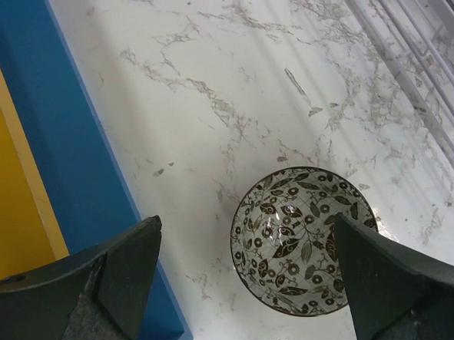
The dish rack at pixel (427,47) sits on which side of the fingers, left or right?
right
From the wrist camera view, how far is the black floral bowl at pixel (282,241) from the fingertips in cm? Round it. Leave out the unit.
14
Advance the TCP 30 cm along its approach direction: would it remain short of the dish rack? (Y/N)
N
